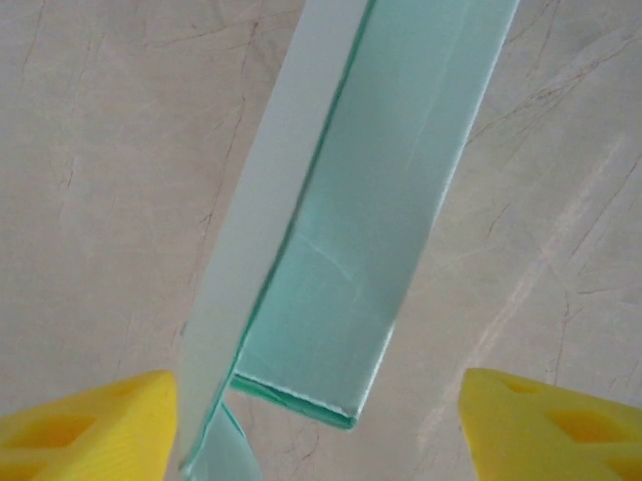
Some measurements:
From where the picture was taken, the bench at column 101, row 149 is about 205 millimetres away.
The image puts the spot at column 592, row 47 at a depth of 174 millimetres.
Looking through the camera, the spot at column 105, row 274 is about 210 millimetres away.
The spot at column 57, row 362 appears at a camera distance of 218 millimetres.
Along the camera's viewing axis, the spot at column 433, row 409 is 195 millimetres out.
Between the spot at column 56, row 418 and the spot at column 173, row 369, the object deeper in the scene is the spot at column 173, row 369.
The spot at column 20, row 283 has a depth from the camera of 217 millimetres.
